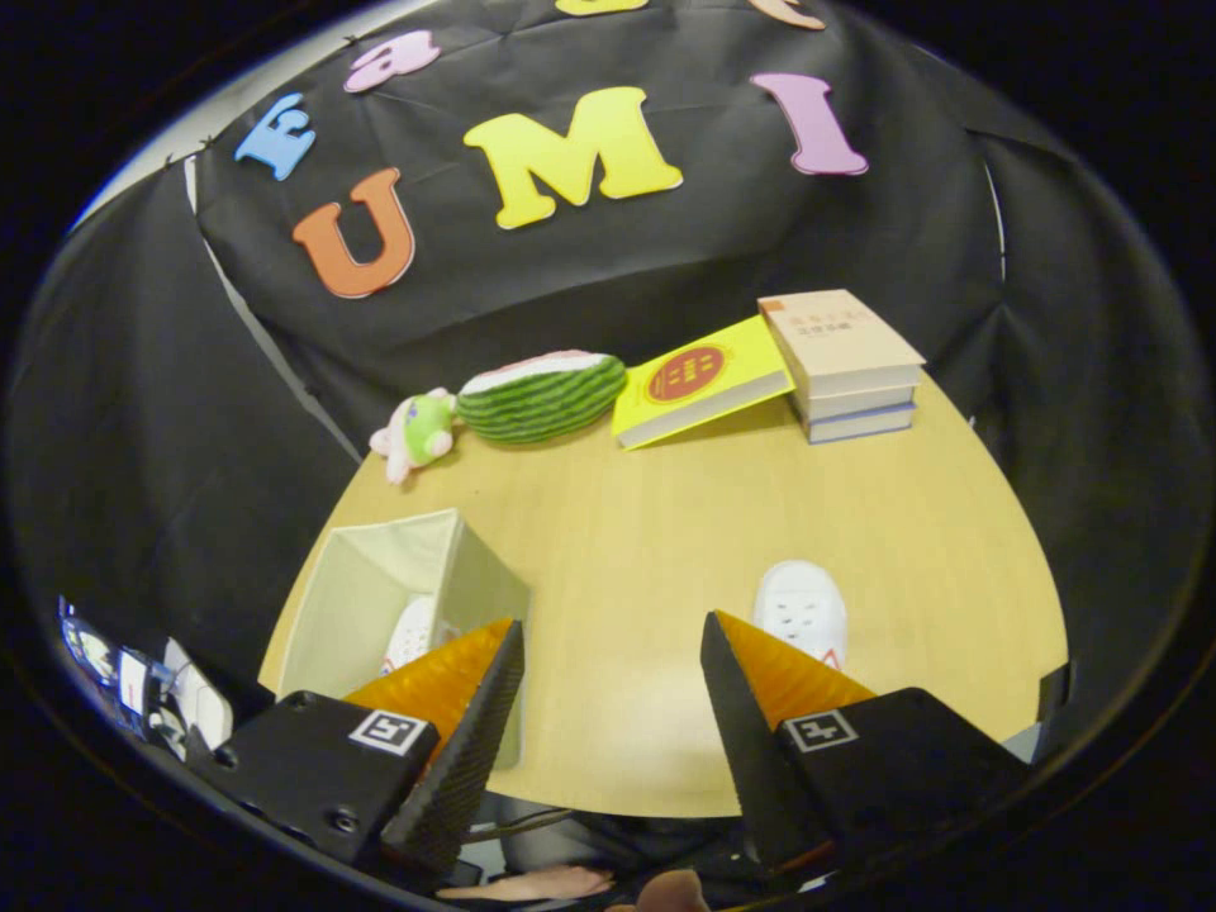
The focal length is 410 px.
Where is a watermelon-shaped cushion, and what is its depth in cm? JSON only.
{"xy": [547, 394], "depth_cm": 59.4}
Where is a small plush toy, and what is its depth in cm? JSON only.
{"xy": [413, 441], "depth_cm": 65.5}
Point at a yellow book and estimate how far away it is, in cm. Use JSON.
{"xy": [722, 371], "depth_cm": 54.3}
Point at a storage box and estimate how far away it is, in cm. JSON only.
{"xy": [418, 555], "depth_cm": 38.7}
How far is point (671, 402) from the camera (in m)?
0.56
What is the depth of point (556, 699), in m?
0.33
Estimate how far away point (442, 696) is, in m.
0.09
